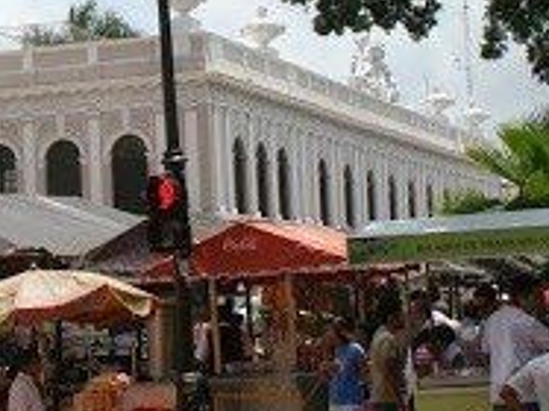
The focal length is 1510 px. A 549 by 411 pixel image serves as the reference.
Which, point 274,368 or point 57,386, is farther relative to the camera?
point 57,386

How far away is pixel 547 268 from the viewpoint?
16.7 metres

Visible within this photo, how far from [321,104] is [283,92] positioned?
3555 mm

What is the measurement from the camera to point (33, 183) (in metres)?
45.0

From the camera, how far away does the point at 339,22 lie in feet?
77.7

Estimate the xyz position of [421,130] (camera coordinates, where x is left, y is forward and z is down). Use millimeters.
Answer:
(-5857, 62370, -3020)

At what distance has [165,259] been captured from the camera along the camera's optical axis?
1775cm

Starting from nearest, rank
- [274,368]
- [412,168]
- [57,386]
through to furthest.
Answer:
[274,368]
[57,386]
[412,168]

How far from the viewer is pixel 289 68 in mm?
49986

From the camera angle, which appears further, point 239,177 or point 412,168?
point 412,168

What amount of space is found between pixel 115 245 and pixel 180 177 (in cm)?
470

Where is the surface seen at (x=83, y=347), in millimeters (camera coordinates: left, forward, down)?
(3802, 29959, 2845)

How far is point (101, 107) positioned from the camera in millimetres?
44937

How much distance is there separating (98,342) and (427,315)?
17.8 metres

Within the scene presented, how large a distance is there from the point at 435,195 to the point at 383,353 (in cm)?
5121

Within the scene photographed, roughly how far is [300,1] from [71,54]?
2285 cm

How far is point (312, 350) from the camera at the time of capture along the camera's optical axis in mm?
16210

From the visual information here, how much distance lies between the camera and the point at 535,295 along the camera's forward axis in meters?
10.3

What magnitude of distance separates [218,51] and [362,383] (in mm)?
31961

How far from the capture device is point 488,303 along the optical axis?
481 inches

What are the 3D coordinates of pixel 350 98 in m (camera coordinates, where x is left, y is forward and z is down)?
(-2.70, 55.26, -3.85)

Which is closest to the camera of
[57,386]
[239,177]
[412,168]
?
[57,386]
